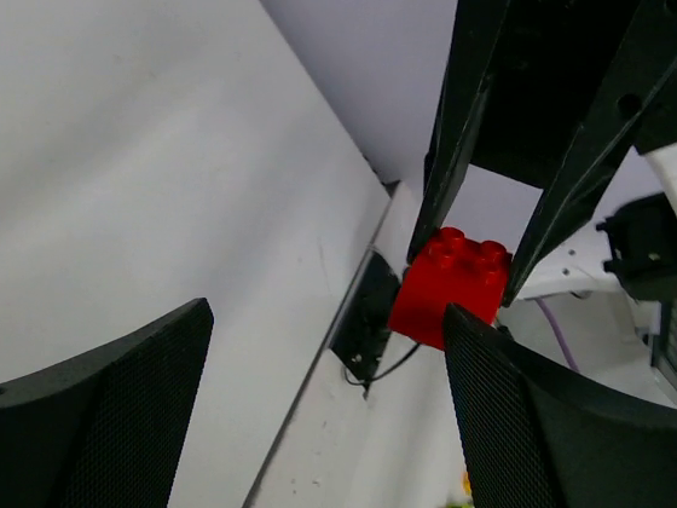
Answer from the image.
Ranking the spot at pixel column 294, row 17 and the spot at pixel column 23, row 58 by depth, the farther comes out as the spot at pixel column 294, row 17.
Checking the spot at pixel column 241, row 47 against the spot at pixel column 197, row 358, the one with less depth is the spot at pixel column 197, row 358.
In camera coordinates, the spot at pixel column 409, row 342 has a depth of 78.7 centimetres.
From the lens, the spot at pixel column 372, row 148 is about 83.6 centimetres away.
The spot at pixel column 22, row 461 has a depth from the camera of 6.3 centimetres.
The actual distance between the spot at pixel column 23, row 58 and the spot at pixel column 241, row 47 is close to 28.9 centimetres.
